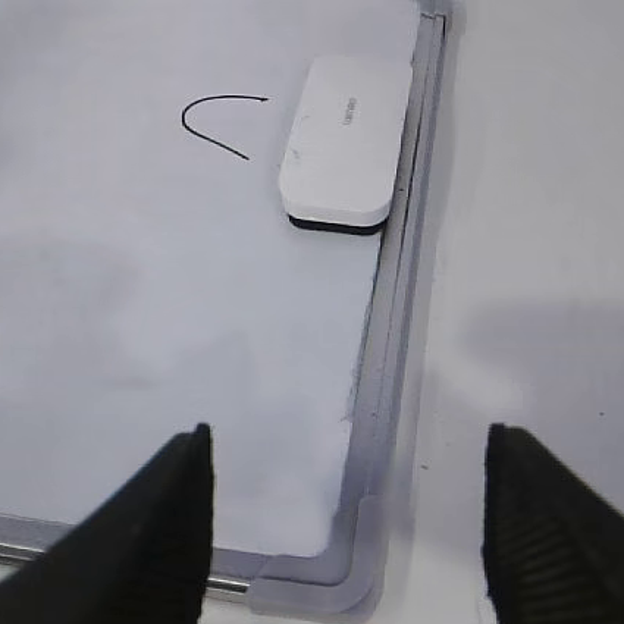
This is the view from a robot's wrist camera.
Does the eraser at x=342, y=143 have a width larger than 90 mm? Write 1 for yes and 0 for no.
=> 0
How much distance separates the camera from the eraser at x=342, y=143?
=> 0.393 m from the camera.
